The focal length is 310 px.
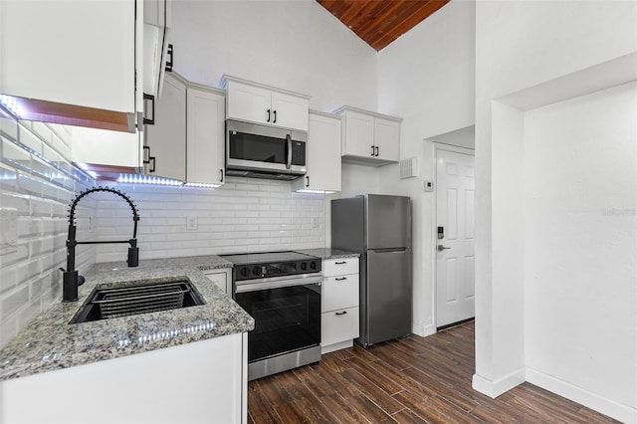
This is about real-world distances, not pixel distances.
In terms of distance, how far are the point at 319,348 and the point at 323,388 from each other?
1.43 ft

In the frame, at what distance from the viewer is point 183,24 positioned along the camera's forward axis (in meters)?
2.82

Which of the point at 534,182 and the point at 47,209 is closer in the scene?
the point at 47,209

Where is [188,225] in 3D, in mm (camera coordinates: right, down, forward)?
(-1194, 124, 2824)

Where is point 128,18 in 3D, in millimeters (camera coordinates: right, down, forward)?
(-471, -481, 763)

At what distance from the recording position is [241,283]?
242 centimetres

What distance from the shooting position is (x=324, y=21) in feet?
12.1

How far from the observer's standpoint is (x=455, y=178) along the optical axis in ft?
12.3

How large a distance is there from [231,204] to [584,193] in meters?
2.88

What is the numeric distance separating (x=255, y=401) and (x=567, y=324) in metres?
2.33

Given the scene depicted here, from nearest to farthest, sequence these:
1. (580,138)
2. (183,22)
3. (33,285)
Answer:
(33,285)
(580,138)
(183,22)

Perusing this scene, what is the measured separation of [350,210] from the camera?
3266 millimetres

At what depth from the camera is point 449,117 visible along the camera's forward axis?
3.14 m

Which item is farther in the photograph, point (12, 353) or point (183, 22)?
point (183, 22)

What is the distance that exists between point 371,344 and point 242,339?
2.41 m

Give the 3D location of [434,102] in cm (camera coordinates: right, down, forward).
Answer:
(125, -118, 330)

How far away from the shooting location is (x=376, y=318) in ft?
10.2

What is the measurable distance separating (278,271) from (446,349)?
187cm

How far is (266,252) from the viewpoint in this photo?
3.19 meters

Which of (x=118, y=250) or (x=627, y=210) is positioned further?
(x=118, y=250)

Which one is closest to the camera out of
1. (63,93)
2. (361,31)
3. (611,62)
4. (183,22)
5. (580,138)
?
(63,93)

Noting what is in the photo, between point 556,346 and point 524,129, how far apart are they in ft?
5.57

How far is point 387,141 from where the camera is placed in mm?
3590
